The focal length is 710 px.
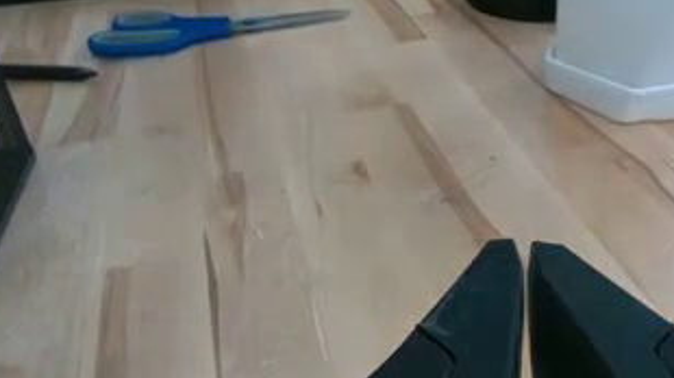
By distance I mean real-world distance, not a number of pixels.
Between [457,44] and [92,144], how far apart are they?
0.841 ft

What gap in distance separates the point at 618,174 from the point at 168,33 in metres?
0.355

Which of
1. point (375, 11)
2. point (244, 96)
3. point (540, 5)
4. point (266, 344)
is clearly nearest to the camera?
point (266, 344)

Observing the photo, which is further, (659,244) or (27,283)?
(27,283)

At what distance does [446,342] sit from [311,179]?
0.318m

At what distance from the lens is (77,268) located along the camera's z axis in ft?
1.135

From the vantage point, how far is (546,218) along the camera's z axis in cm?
33.5

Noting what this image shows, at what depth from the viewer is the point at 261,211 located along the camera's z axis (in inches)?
14.48

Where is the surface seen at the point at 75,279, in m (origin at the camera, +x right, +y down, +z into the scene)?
(-0.113, 0.039, 0.339)

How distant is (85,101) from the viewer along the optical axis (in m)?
0.495

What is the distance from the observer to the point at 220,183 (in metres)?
0.393

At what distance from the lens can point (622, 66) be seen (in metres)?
0.392

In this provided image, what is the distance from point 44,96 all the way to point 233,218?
211mm

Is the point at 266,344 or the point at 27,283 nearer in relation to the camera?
the point at 266,344

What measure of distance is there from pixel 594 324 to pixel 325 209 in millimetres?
290

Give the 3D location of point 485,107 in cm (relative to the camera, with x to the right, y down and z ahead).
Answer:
(9.4, -5.1, 43.5)

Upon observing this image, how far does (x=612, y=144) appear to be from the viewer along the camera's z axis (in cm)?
38.4

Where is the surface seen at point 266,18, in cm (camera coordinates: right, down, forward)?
(-5.5, -13.9, 59.0)

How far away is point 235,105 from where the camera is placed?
0.469m

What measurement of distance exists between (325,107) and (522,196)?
0.506 feet

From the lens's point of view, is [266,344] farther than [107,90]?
No

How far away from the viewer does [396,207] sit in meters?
0.356

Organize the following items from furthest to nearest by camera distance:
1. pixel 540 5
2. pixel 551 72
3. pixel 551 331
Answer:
pixel 540 5 → pixel 551 72 → pixel 551 331
